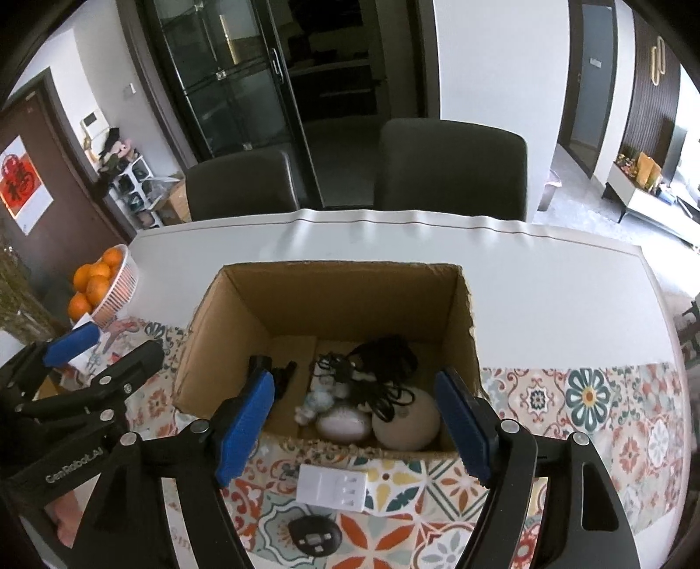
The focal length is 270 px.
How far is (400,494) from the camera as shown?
0.784 feet

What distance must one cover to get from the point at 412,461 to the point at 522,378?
0.564ft

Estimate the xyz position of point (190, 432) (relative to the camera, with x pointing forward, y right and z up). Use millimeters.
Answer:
(71, -55, -44)

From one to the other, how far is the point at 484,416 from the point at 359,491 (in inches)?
8.97

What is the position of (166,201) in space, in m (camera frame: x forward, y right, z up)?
(1.370, -1.231, 0.657)

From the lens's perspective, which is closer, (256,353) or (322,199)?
(256,353)

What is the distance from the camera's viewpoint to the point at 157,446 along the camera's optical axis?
0.063 meters

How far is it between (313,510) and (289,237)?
0.453 meters

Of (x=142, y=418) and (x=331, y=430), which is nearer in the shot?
(x=331, y=430)

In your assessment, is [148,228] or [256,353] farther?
[148,228]

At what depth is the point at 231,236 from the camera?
0.537 meters

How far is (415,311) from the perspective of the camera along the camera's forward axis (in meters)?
0.263

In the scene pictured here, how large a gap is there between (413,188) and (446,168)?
96 mm

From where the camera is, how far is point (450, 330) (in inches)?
9.98

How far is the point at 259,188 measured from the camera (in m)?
0.567

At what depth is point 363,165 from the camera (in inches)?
77.88

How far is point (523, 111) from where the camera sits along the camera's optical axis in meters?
0.802
